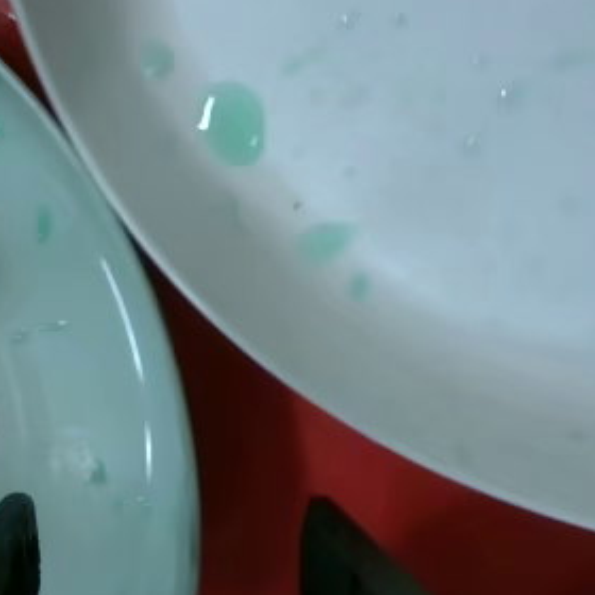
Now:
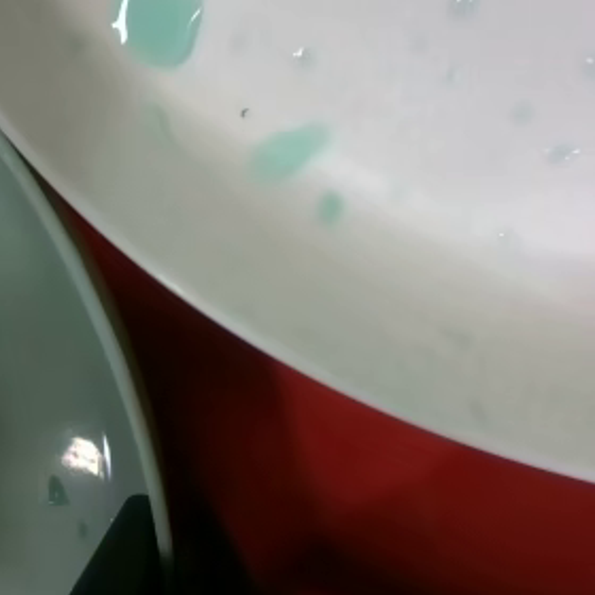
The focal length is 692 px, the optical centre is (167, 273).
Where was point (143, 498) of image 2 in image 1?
on the gripper
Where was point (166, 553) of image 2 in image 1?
on the gripper
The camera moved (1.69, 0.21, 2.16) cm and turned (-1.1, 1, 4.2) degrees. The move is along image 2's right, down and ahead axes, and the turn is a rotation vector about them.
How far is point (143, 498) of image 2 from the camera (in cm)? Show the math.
Match in image 1: it moves with the camera, so can't triangulate
Estimated depth ≈ 8.8 cm
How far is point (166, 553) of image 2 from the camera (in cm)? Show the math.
Match in image 1: it moves with the camera, so can't triangulate
Estimated depth ≈ 8.1 cm
